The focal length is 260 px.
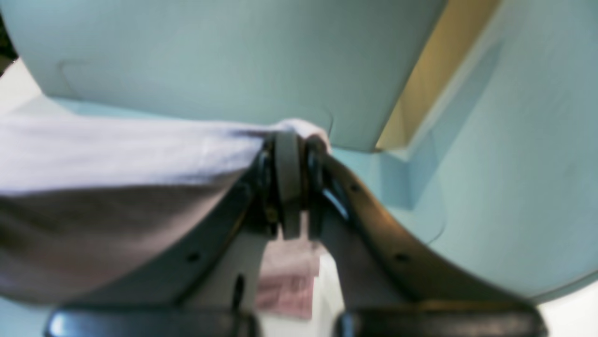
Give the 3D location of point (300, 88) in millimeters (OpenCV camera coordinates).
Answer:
(1, -143, 457)

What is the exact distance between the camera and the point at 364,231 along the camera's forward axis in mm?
65

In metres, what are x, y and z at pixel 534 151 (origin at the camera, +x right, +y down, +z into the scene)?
(0.241, -0.017, 0.260)

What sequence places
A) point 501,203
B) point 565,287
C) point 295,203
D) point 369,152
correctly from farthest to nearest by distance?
point 369,152 → point 501,203 → point 565,287 → point 295,203

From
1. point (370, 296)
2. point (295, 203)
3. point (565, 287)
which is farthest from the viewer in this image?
point (565, 287)

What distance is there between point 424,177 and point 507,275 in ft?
0.755

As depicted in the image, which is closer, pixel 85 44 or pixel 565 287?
pixel 565 287

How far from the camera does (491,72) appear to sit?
0.346 m

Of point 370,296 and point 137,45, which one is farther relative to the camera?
point 137,45

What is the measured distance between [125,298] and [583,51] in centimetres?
36.8

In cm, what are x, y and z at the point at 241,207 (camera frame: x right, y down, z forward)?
(-1.7, 1.1, 7.6)

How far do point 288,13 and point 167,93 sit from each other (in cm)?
28.7

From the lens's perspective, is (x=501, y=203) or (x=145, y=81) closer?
(x=501, y=203)

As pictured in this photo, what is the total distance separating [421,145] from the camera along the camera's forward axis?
514 millimetres

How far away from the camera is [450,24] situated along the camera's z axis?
0.479 meters

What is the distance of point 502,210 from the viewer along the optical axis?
11.34 inches

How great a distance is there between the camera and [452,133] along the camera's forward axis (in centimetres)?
41.4

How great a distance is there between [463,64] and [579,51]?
193mm

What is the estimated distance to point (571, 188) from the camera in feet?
0.711

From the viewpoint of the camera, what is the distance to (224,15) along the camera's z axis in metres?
0.376

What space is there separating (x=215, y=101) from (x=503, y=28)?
470mm

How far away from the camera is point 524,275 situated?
247 mm

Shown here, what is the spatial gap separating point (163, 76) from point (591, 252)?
0.603m
